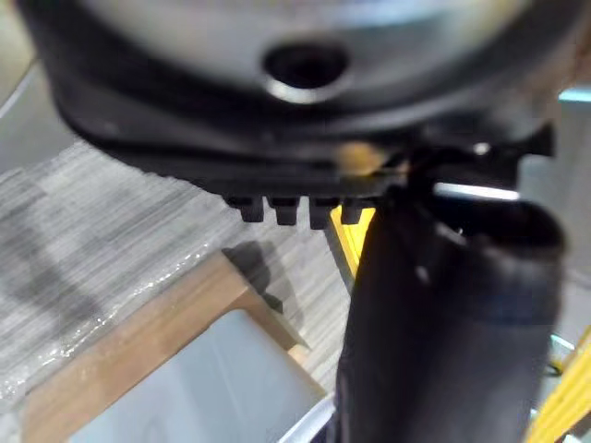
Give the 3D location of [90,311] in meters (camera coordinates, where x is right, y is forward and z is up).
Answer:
(-0.570, 0.715, -0.197)

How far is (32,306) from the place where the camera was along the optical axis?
630 mm

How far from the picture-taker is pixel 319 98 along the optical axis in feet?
0.15

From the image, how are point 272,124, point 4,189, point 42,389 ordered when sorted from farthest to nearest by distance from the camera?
1. point 42,389
2. point 4,189
3. point 272,124

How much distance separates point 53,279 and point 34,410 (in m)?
0.32

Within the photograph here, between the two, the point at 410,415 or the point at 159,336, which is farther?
the point at 159,336

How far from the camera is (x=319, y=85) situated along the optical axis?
4.5 centimetres

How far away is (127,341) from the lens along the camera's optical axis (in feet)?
2.15

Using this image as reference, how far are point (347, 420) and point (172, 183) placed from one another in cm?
73.4

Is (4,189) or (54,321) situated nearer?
(4,189)

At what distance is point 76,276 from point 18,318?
152 mm

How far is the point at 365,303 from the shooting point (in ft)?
0.21

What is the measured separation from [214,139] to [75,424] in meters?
0.79

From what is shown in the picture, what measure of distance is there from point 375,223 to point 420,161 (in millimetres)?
17

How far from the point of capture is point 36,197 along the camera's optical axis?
54.8cm

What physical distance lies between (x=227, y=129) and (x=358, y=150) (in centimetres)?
2.4

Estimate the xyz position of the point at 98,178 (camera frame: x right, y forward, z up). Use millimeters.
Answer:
(-456, 597, 126)

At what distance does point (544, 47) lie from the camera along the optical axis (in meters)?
0.04

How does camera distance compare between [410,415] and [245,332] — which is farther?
[245,332]

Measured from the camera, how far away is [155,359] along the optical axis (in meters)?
0.58

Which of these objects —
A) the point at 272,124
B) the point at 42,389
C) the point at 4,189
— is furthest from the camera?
the point at 42,389

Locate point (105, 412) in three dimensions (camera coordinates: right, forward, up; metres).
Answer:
(-0.404, 0.542, -0.351)

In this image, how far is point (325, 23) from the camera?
0.126 ft
